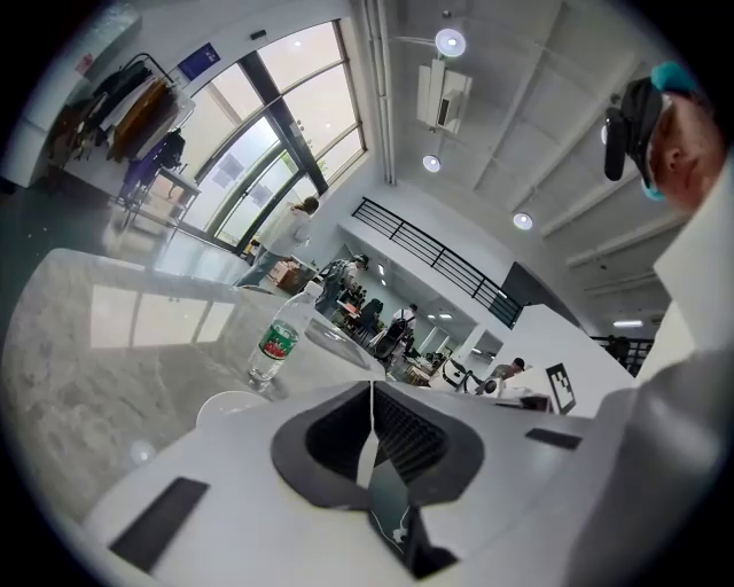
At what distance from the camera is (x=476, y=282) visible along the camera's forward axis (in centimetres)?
467.6

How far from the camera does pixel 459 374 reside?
118.40 inches

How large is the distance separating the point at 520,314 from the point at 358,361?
575.8 centimetres

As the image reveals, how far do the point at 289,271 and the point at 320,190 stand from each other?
7.732 feet

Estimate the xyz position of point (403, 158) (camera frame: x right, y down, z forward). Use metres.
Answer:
(1.162, -4.602, 4.998)

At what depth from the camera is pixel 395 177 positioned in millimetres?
5063

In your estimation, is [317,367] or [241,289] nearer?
[317,367]

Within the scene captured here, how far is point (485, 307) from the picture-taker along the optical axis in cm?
446.5

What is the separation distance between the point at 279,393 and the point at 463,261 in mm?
5468

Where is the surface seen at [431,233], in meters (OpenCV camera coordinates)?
(1.933, -1.839, 5.010)

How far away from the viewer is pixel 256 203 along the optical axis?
2.966 m

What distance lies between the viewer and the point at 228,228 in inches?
108.65

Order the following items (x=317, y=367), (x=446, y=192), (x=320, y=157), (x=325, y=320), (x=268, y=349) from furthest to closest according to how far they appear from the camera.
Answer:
(x=446, y=192) → (x=320, y=157) → (x=325, y=320) → (x=317, y=367) → (x=268, y=349)

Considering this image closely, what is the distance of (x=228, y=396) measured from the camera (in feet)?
0.714

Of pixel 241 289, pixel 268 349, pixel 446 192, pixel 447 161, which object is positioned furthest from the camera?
pixel 446 192

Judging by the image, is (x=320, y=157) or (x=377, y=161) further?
(x=377, y=161)

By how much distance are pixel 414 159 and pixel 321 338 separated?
6.244 meters

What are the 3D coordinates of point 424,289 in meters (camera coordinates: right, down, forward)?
(1.761, -0.101, 5.307)

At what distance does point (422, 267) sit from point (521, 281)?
10.771ft

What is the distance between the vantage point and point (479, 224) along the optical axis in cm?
467.9

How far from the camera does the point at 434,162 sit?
3751 mm

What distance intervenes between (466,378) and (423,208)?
16.348ft
